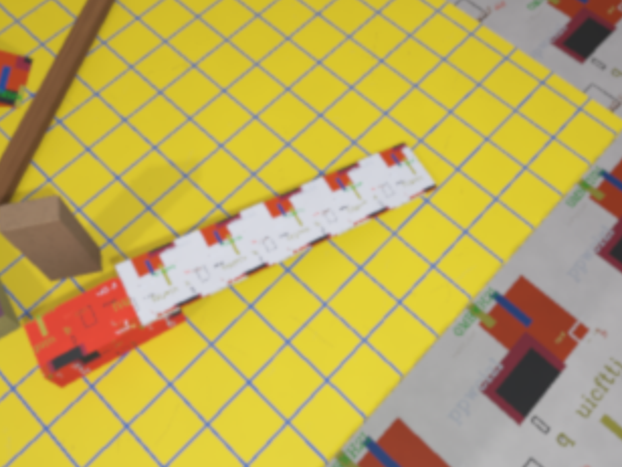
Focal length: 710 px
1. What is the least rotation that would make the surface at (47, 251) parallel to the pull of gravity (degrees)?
0
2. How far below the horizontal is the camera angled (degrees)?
67
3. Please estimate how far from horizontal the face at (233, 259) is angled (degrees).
9
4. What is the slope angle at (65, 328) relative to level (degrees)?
0
